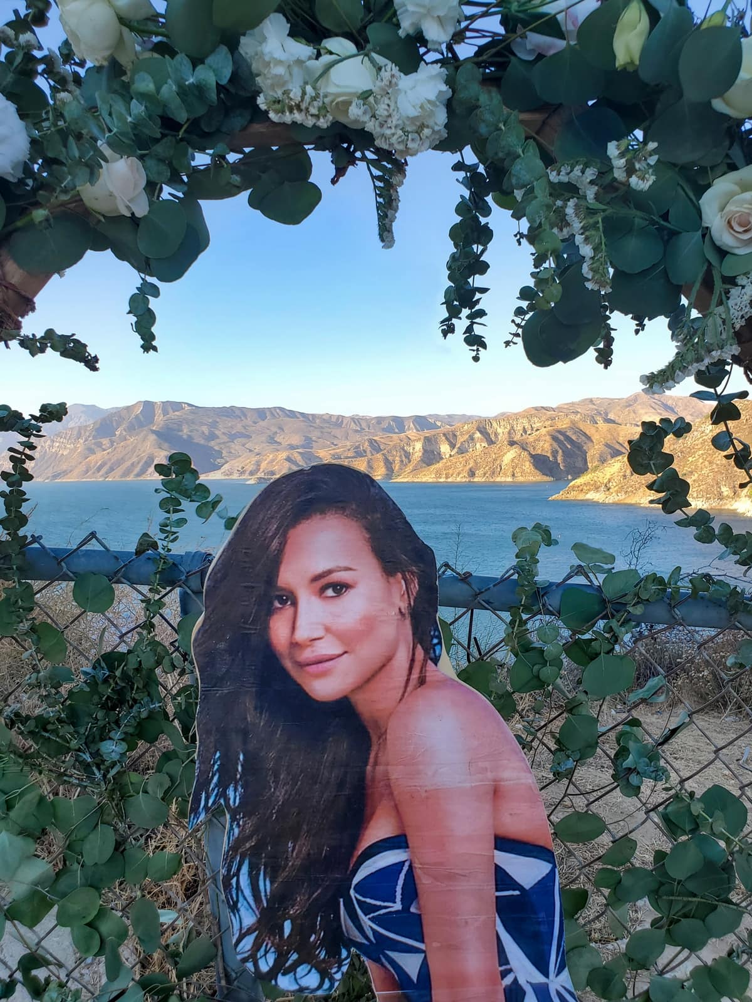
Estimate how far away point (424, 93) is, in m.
0.540
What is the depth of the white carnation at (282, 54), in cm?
52.7
